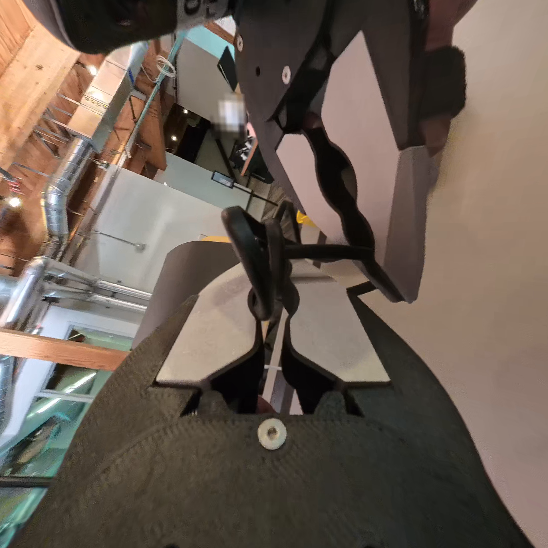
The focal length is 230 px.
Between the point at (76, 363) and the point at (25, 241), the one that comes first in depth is the point at (76, 363).
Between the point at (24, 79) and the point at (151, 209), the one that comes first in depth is the point at (24, 79).
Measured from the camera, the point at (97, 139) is two hundred ninety-two centimetres away.
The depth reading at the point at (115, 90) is two hundred ninety-eight centimetres.
